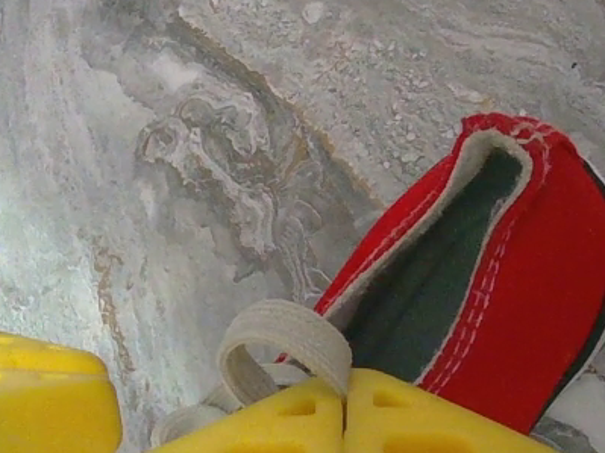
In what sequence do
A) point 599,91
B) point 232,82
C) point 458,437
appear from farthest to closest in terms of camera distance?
point 232,82 → point 599,91 → point 458,437

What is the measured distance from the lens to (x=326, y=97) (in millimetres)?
233

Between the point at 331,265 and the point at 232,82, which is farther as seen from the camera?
the point at 232,82

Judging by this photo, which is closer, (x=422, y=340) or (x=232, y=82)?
(x=422, y=340)

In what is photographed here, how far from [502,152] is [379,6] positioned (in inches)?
5.17

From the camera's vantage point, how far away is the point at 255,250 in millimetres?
241

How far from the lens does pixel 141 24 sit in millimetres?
311

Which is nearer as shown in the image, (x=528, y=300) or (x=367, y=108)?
(x=528, y=300)

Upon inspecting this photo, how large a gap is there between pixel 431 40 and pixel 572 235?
0.369 ft

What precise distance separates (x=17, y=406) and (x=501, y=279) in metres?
0.096

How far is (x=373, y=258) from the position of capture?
0.472ft

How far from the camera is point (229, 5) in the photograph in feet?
0.904

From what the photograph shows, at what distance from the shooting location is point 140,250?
0.279m

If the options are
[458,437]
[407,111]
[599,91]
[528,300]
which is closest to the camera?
[458,437]

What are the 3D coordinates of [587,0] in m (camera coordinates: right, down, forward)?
(0.092, -0.073, 0.181)

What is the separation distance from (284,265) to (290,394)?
0.480ft

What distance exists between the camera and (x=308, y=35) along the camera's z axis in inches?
9.63

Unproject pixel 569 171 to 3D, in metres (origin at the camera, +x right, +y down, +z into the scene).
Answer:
(0.056, -0.011, 0.120)

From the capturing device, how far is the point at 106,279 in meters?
0.289

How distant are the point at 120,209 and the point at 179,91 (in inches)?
2.52

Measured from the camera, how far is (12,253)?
33.7 centimetres

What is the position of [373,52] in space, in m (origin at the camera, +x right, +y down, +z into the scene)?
(0.028, -0.068, 0.225)
